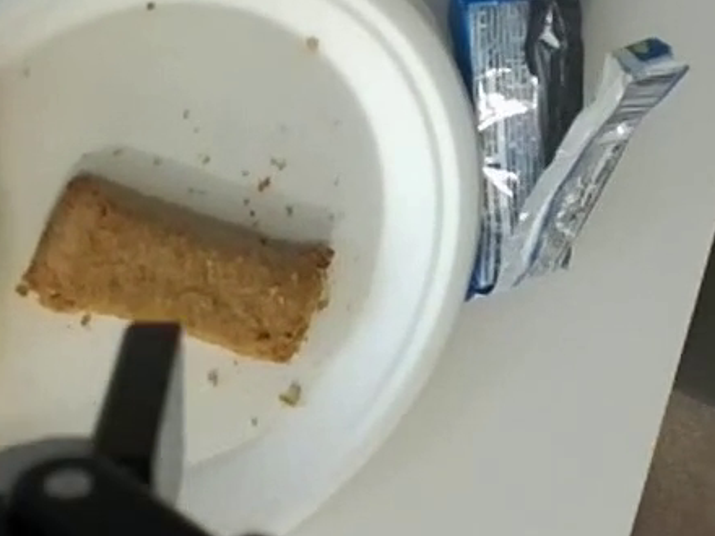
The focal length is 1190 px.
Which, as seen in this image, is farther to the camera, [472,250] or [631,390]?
[631,390]

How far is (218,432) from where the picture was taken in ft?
1.323

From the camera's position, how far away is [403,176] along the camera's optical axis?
395mm

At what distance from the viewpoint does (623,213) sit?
472mm

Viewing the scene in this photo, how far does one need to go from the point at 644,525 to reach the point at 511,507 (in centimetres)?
143.7

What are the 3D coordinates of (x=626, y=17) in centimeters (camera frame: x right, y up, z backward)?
(9.5, 9.0, -43.2)

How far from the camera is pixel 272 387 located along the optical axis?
0.408 m

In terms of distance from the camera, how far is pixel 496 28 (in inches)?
14.83

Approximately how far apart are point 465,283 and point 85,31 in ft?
0.527

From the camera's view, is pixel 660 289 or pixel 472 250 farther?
pixel 660 289

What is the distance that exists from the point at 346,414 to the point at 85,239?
12.5 cm

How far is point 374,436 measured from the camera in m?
0.421

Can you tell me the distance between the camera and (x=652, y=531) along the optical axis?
1.881m

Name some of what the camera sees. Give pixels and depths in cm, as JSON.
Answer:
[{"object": "cake", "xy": [182, 270], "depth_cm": 35.3}]

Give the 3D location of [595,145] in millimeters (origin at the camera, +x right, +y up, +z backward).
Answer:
(73, 38, -376)

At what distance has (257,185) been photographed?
1.221ft

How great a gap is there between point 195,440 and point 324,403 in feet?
0.156

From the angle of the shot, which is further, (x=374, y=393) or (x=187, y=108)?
(x=374, y=393)
